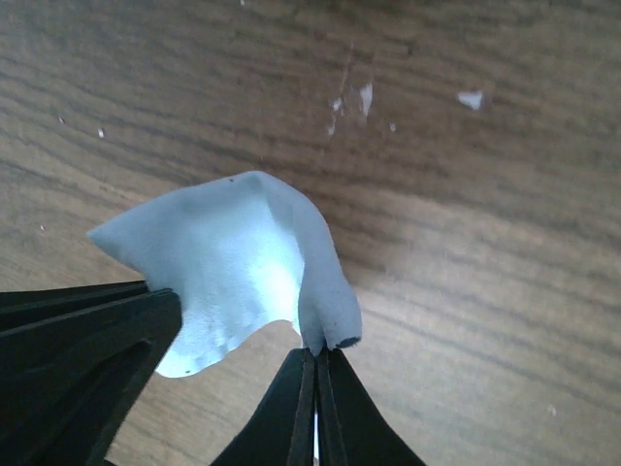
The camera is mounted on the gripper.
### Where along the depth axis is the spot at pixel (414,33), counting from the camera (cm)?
13.0

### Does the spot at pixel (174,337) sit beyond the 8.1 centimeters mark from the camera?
Yes

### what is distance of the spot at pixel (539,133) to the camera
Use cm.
12.7

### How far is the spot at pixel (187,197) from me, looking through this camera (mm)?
122

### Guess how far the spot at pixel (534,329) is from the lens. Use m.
0.146

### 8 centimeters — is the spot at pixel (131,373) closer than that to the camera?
No

